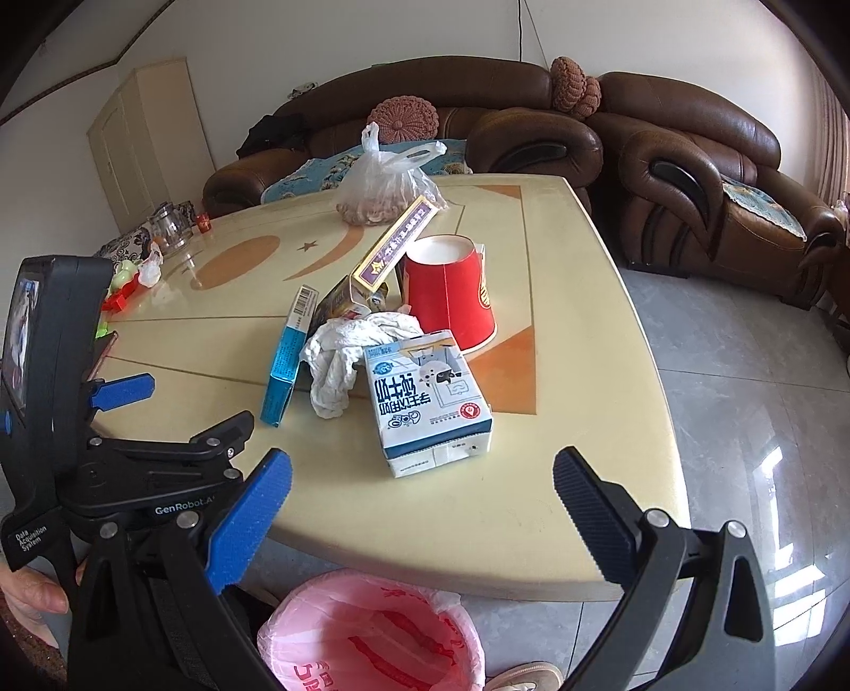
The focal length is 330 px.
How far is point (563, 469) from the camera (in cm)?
10.3
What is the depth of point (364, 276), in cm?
20.0
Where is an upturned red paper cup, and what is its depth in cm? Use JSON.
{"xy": [452, 293], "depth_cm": 23.2}
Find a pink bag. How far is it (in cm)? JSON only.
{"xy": [372, 633], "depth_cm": 43.8}
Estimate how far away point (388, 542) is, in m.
0.174
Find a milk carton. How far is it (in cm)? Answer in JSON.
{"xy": [425, 394], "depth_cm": 19.5}
